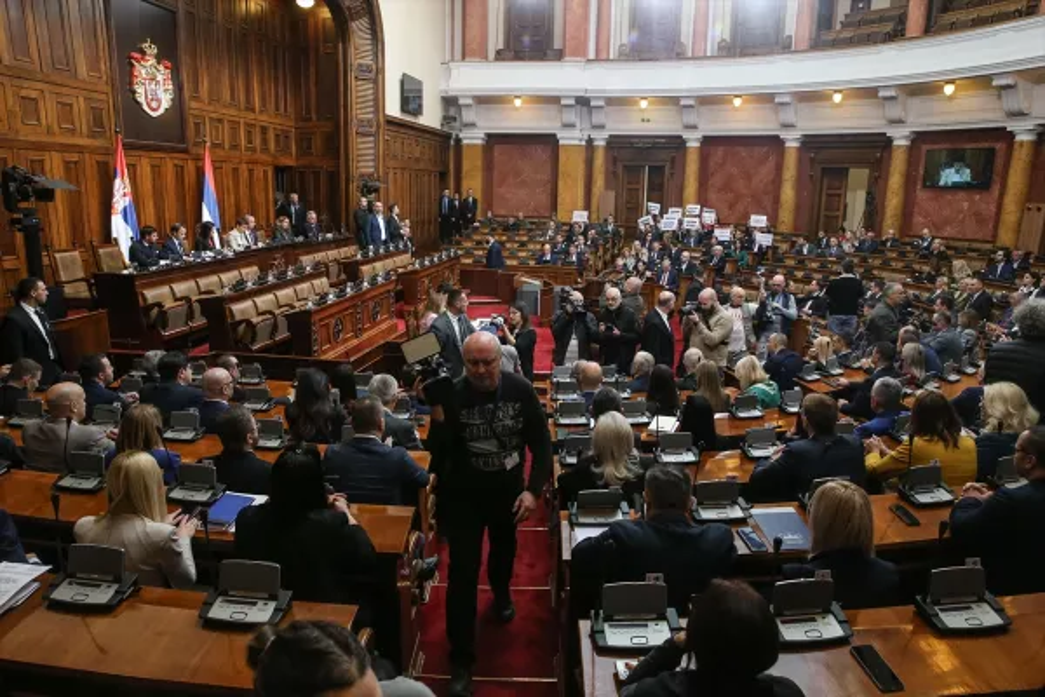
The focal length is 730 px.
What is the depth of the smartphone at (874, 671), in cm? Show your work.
Opposite edges: (857, 644), (896, 692)
True size parallel to the image plane ≈ 18.3 cm
Size in the image = √((896 − 857)² + (692 − 644)²) = 62 px
Depth = focal length × true size ÷ size in the image = 730 × 18.3 ÷ 62 = 215.5 cm
